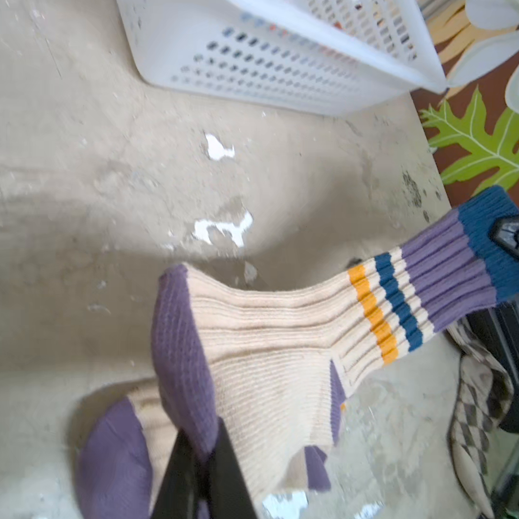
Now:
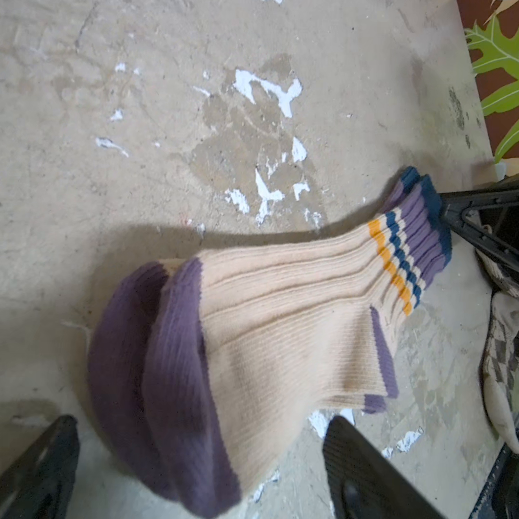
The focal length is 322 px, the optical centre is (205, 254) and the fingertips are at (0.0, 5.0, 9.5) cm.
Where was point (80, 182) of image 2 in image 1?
[76, 340]
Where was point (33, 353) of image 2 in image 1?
[40, 473]
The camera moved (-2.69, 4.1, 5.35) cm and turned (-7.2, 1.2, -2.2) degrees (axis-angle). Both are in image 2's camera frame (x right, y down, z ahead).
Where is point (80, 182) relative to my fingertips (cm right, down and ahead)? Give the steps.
Match in image 1: (76, 340)
Lens distortion: small, but non-square pixels can throw off triangulation
Estimated depth ≈ 11.2 cm
Right of the camera ≈ -4.3 cm
Down from the camera ≈ -2.3 cm
From the fingertips = (right, down, depth) − fingertips = (-4.3, -2.3, 11.2) − (0.0, 5.0, 9.5) = (-4.3, -7.3, 1.7) cm
Between the fingers? no
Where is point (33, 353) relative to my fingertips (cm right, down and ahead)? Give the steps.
Match in image 1: (40, 473)
Lens distortion: small, but non-square pixels can throw off triangulation
Estimated depth ≈ 9.6 cm
Right of the camera ≈ -5.1 cm
Down from the camera ≈ 2.7 cm
From the fingertips = (right, down, depth) − fingertips = (-5.1, 2.7, 9.6) − (0.0, 5.0, 9.5) = (-5.1, -2.3, 0.1) cm
Between the fingers? no
